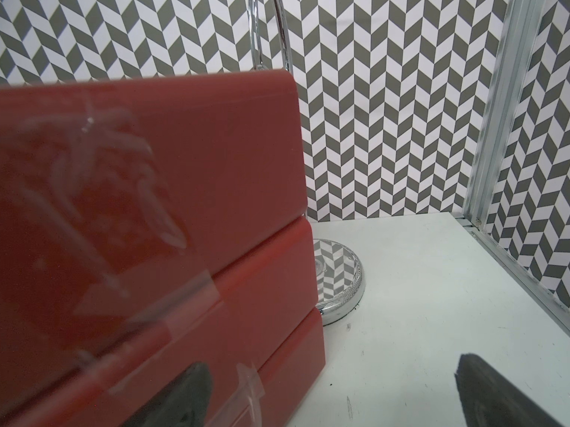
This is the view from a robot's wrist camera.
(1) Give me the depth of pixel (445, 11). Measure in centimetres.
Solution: 35.8 cm
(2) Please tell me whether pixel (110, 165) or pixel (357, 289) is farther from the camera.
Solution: Pixel (357, 289)
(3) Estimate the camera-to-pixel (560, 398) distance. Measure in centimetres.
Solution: 19.0 cm
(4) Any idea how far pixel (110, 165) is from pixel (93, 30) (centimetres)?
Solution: 46.5 cm
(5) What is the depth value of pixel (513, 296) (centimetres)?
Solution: 29.2 cm
